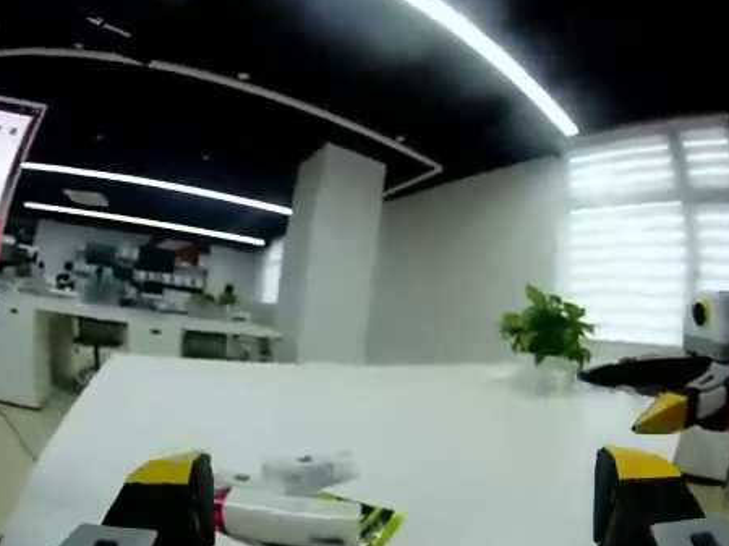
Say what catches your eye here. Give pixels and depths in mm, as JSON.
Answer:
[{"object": "flat green-edged card", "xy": [370, 528], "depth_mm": 261}, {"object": "small white bottle", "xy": [310, 470], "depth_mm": 346}]

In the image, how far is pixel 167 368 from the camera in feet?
2.708

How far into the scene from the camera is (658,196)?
1.802 metres

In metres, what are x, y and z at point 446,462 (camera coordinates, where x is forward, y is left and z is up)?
(0.446, -0.118, -0.282)

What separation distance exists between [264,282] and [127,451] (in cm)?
512.1

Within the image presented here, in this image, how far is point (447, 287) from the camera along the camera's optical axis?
11.114 feet

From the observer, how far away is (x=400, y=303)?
155.12 inches

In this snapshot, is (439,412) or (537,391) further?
(537,391)

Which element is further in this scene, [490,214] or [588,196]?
[490,214]

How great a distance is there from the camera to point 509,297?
2.786m

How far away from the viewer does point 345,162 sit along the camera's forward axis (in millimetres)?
3237

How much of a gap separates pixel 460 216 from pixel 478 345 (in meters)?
1.343

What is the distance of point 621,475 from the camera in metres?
0.059

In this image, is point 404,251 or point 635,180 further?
point 404,251

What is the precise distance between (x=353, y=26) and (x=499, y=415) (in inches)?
94.02

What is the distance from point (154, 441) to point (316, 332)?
261.6 centimetres

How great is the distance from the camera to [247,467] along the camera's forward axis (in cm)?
36.8

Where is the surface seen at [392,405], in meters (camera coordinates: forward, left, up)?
(0.769, -0.064, -0.314)
